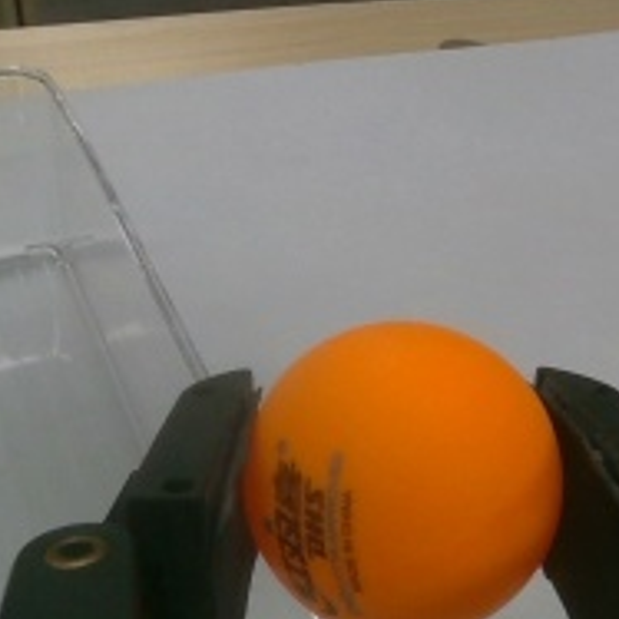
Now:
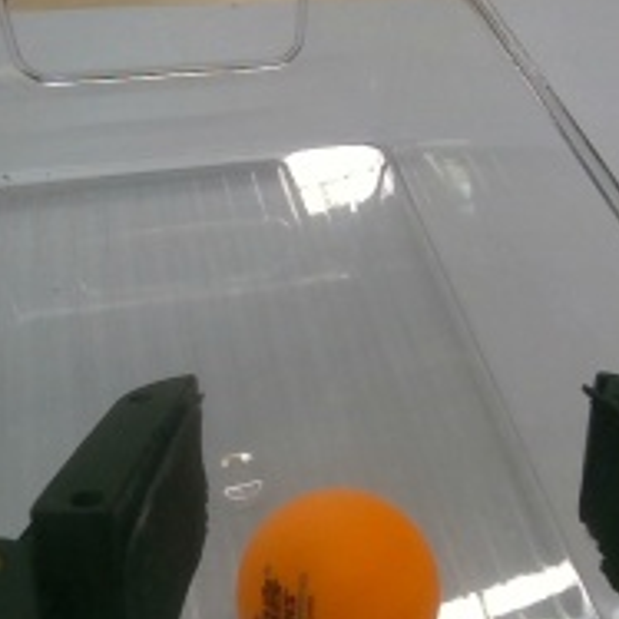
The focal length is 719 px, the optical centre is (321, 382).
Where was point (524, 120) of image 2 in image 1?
[194, 206]
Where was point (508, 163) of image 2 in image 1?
[177, 248]
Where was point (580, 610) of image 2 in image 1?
out of view
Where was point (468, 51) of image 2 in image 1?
[146, 143]
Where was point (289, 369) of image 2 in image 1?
out of view
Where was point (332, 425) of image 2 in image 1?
[6, 512]
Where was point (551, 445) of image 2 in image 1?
hidden
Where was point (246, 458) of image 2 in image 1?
out of view
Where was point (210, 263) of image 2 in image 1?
out of view
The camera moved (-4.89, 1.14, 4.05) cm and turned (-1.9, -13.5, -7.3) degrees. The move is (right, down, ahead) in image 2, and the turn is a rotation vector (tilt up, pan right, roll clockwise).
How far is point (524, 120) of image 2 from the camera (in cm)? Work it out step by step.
In image 1: (194, 206)
Lens distortion: small
Without the rotation = (194, 206) rotated by (1.9, 13.5, 7.3) degrees = (389, 178)
Parallax in x = 389 - 524 = -135 px
Pixels from centre = 389 - 321 = 68 px
Depth = (focal length * move right - pixels from centre * move ahead) / parallax = (719 * (-4.89) - 68 * 4.05) / (-135) = (-3515.91 - 275.4) / (-135) = -3791.31 / (-135) = 28.1 cm
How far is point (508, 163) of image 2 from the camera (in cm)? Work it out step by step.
In image 1: (177, 248)
Lens distortion: small
Without the rotation = (177, 248) rotated by (1.9, 13.5, 7.3) degrees = (367, 219)
Parallax in x = 367 - 508 = -141 px
Pixels from centre = 367 - 321 = 46 px
Depth = (focal length * move right - pixels from centre * move ahead) / parallax = (719 * (-4.89) - 46 * 4.05) / (-141) = (-3515.91 - 186.3) / (-141) = -3702.21 / (-141) = 26.3 cm
